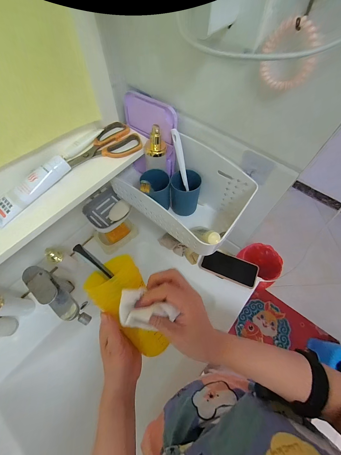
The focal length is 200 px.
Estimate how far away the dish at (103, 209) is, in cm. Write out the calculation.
Edge pixels: (95, 229), (126, 202)
Physical size ≈ 12.0 cm
Apparent size = √((126 − 95)² + (229 − 202)²) = 41 px
Distance = focal length × physical size / apparent size = 200 × 12.0 / 41 = 58.5 cm
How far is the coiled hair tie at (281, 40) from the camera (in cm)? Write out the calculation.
Edge pixels: (289, 18), (289, 89)
Physical size ≈ 7.6 cm
Apparent size = 89 − 18 = 71 px
Distance = focal length × physical size / apparent size = 200 × 7.6 / 71 = 21.4 cm
